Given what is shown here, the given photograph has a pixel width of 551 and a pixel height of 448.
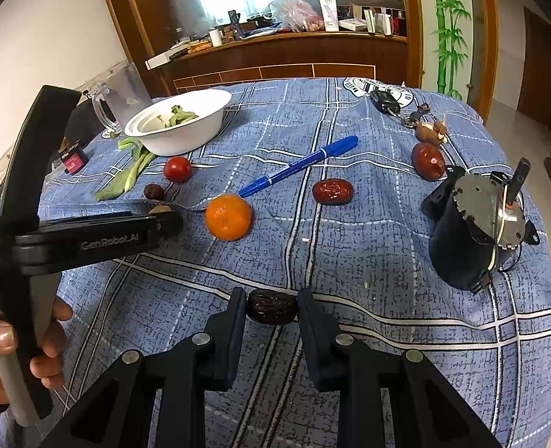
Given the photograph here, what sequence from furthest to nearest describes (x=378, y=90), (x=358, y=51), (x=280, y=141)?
1. (x=358, y=51)
2. (x=378, y=90)
3. (x=280, y=141)

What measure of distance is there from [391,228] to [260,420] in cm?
14.6

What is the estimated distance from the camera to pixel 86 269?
18.4cm

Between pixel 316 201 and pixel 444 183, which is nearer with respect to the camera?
pixel 444 183

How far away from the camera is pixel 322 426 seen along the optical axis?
0.09 m

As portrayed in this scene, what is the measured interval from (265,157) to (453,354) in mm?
234

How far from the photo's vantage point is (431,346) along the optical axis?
0.319 feet

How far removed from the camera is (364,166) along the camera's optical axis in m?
0.20

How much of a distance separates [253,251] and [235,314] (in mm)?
77

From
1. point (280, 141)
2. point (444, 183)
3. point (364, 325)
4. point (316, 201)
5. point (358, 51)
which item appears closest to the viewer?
point (364, 325)

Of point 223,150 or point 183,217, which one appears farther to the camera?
point 223,150

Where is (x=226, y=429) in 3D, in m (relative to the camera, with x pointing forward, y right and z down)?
(0.090, -0.026, 0.113)

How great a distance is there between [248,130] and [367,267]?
0.738ft

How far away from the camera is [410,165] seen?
0.646 feet

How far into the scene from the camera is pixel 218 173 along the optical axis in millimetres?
227

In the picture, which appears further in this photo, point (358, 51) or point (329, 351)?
point (358, 51)

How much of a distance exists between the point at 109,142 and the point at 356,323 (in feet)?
1.96

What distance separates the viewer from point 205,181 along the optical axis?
0.737 feet

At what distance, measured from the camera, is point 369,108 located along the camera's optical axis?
0.27 m

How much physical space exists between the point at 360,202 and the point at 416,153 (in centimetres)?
8.5

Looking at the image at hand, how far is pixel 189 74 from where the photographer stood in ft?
2.87

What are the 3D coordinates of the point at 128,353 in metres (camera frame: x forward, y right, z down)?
(0.060, -0.051, 0.045)

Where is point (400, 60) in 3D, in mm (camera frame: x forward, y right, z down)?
(502, 379, -495)
